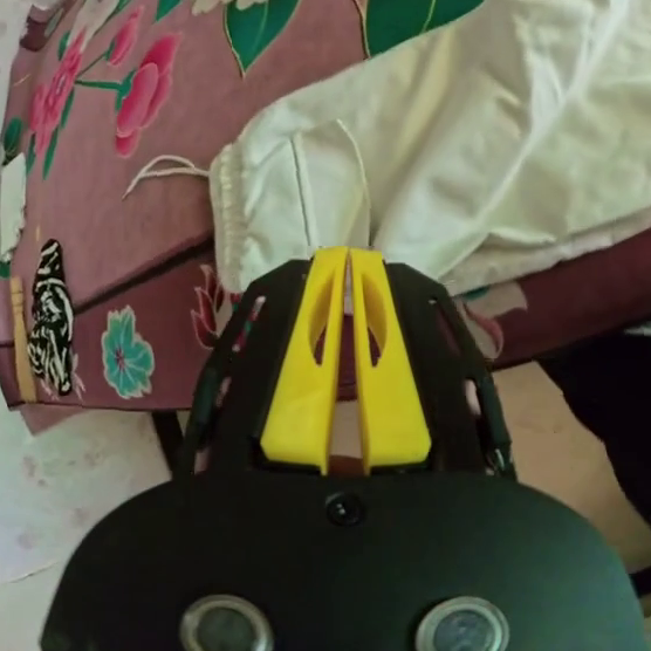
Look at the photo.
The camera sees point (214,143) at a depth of 35.6 centimeters.
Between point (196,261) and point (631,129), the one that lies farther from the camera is point (196,261).
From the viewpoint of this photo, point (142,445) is 141.9 centimeters away.
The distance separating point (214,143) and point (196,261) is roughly 15.1 centimeters.
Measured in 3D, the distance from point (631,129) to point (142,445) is 184.1 centimeters.
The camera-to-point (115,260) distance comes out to 48.6 centimeters.
